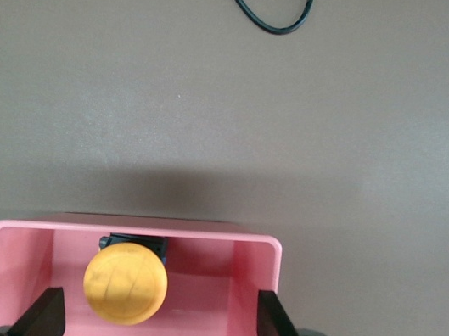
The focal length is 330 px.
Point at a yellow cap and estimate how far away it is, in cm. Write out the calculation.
Position in the image: (126, 281)
Edge pixels: (83, 283), (166, 283)
Apparent size = 166 - 83 = 83 px
Physical size ~ 3.8 cm
Depth = focal length * physical size / apparent size = 330 * 3.8 / 83 = 15.1 cm
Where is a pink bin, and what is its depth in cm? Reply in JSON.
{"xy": [201, 334], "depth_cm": 23.9}
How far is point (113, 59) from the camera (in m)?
0.224
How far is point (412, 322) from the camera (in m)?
0.251
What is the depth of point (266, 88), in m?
0.233
